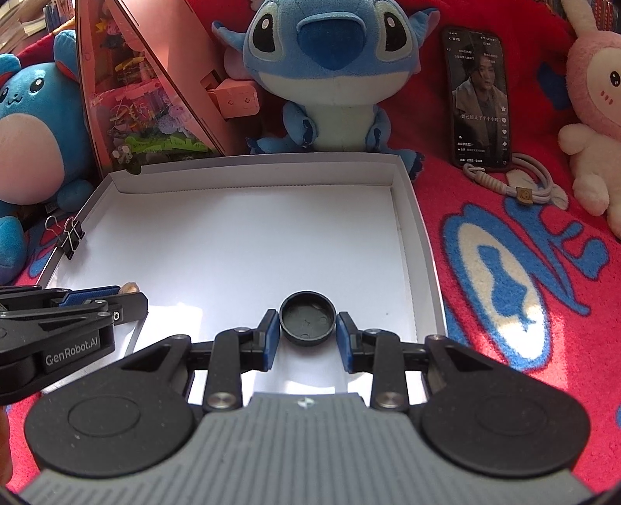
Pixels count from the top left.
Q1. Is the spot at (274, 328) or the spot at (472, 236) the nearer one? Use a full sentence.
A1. When the spot at (274, 328) and the spot at (472, 236) are compared by distance to the camera, the closer is the spot at (274, 328).

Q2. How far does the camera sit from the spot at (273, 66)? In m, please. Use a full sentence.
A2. The camera is separated from the spot at (273, 66) by 0.19 meters.

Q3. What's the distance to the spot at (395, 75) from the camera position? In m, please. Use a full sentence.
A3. The camera sees the spot at (395, 75) at a depth of 0.19 meters.

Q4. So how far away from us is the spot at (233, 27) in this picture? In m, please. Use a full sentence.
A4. The image puts the spot at (233, 27) at a depth of 0.24 meters.

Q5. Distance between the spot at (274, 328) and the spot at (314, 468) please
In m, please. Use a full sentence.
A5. The actual distance between the spot at (274, 328) and the spot at (314, 468) is close to 0.09 meters.

